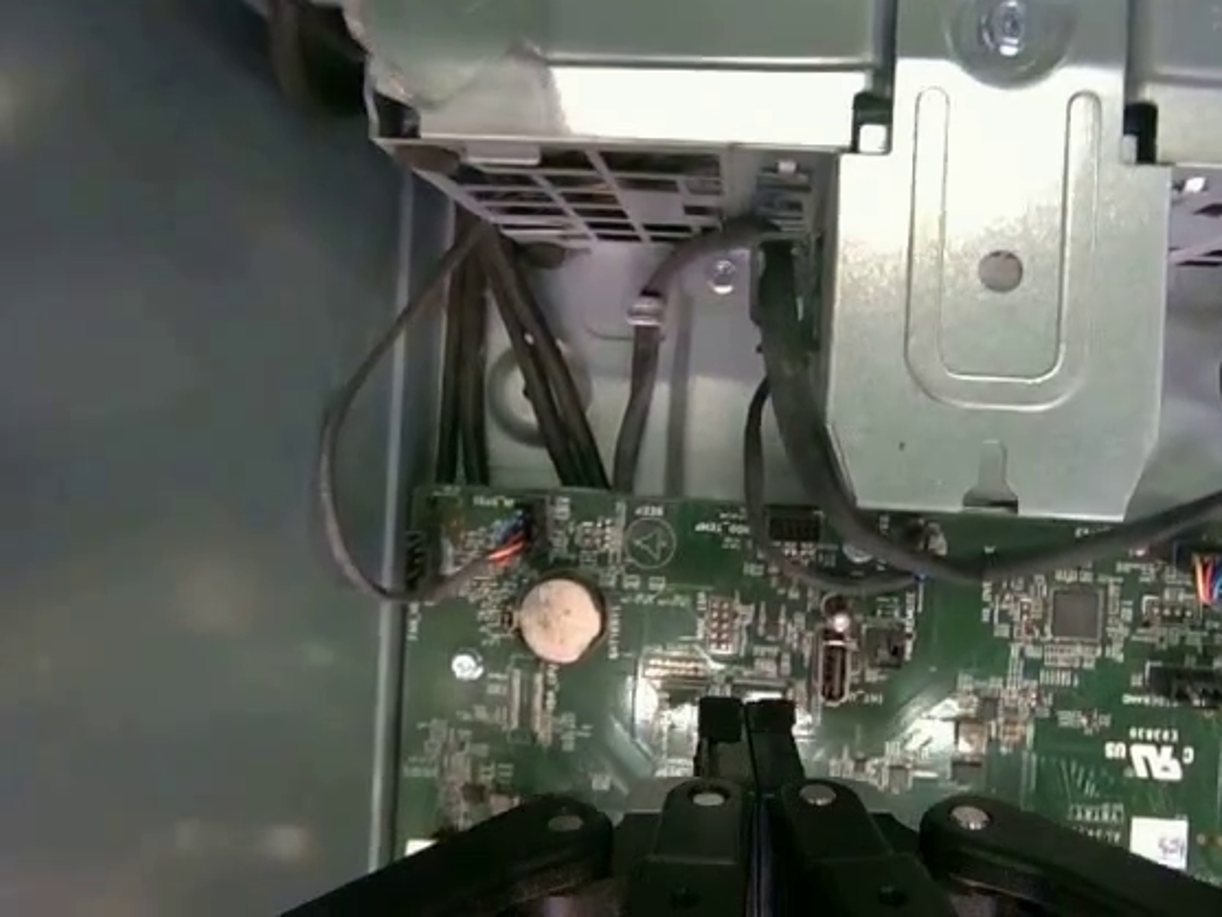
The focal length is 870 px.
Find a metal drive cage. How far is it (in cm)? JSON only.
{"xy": [999, 279], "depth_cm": 12.7}
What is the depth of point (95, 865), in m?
0.115
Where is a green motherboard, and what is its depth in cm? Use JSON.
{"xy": [1051, 698], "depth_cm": 20.6}
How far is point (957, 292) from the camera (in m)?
0.127
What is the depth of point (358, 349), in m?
0.189
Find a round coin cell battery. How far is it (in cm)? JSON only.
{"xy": [558, 617], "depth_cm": 20.7}
